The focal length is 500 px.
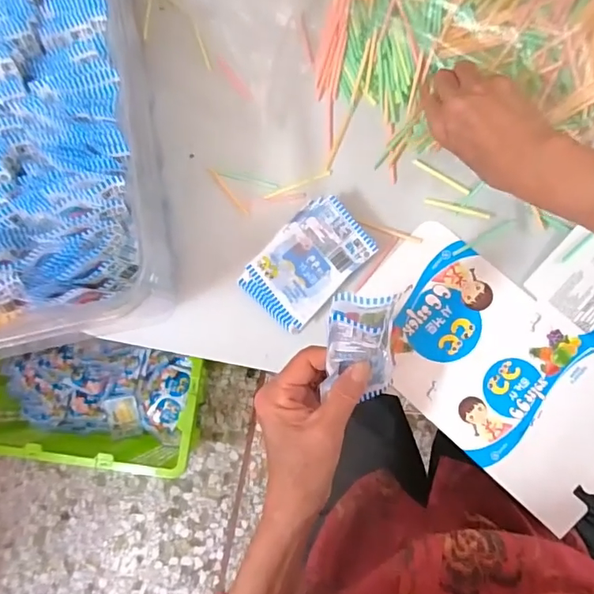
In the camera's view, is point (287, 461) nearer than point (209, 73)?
Yes

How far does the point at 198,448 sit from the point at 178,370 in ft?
0.595

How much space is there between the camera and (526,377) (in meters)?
0.408

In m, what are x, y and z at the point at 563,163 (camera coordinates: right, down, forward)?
(0.184, -0.092, 0.337)

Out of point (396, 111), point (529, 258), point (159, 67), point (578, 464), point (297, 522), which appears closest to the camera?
point (297, 522)

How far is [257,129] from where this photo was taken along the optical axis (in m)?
0.494

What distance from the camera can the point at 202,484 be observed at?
42.24 inches

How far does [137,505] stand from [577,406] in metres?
0.971

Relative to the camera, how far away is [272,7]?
19.19 inches

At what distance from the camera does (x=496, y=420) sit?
1.330 ft

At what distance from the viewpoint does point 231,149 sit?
1.629 feet

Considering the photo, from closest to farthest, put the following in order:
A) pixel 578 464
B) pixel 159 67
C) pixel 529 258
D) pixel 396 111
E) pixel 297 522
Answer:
pixel 297 522
pixel 578 464
pixel 529 258
pixel 396 111
pixel 159 67

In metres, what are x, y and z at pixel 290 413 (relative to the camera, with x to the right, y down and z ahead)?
(-0.004, 0.080, 0.336)

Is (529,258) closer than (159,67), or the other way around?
(529,258)

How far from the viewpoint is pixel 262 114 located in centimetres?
49.3

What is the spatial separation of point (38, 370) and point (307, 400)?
88.5 centimetres

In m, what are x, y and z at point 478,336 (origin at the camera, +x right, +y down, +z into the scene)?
(0.158, 0.034, 0.423)

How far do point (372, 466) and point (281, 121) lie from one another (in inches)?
15.40

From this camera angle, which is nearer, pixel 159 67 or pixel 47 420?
pixel 159 67

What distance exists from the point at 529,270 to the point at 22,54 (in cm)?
48.2

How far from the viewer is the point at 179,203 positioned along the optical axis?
489 mm

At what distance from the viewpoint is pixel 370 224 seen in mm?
460

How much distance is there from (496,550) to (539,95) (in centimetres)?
37.8
